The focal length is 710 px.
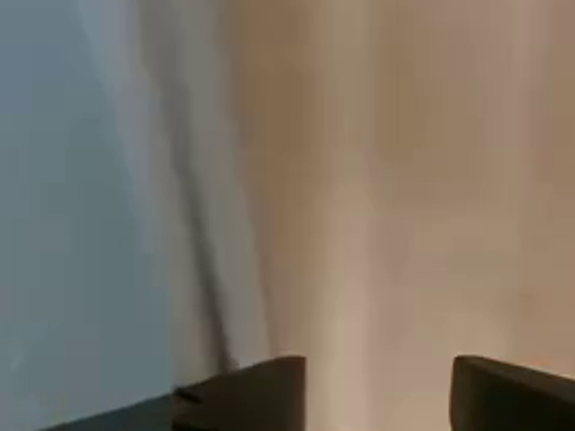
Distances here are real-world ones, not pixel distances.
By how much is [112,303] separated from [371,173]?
66 millimetres

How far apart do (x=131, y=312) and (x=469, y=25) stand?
9.5 centimetres

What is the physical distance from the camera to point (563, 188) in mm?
141

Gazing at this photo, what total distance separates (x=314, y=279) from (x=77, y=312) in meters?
0.056

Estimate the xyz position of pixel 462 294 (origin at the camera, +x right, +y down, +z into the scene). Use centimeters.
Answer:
(3.8, 1.7, 15.0)

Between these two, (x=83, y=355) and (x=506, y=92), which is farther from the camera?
(x=83, y=355)

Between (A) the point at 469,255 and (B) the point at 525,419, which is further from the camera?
(A) the point at 469,255

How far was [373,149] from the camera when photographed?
145 mm

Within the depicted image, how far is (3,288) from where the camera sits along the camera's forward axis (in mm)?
164

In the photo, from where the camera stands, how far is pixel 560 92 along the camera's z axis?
0.136m

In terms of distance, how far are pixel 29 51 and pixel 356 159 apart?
70mm

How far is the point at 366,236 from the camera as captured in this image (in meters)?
0.150

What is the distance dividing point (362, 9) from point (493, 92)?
30 millimetres

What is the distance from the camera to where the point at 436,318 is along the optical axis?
0.152m

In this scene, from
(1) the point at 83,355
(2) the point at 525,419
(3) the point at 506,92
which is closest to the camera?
(2) the point at 525,419

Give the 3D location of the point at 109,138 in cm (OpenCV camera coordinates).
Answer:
(-3.7, -1.6, 15.1)

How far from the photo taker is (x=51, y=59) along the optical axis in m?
0.148

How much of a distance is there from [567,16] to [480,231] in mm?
44

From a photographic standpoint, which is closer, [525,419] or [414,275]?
[525,419]

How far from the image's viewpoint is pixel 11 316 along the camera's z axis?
0.165m

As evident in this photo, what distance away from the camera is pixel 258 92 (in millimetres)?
144

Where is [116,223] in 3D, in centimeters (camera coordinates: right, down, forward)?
(-3.7, 0.2, 15.6)

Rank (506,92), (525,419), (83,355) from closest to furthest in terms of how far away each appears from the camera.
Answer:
(525,419) < (506,92) < (83,355)
